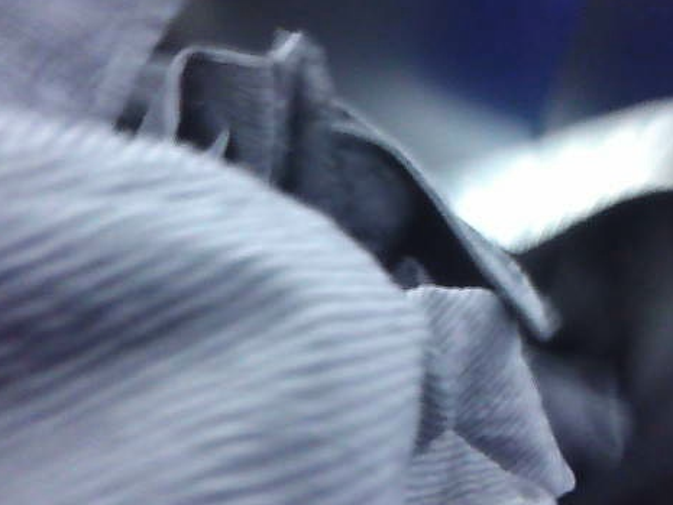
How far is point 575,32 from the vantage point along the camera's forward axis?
461mm

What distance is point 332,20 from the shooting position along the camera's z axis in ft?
1.000

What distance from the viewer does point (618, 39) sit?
0.508 metres

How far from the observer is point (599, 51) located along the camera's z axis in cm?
49.8

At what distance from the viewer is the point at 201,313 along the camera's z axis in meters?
0.072

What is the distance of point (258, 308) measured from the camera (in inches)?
2.87

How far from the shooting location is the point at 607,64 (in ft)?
1.686
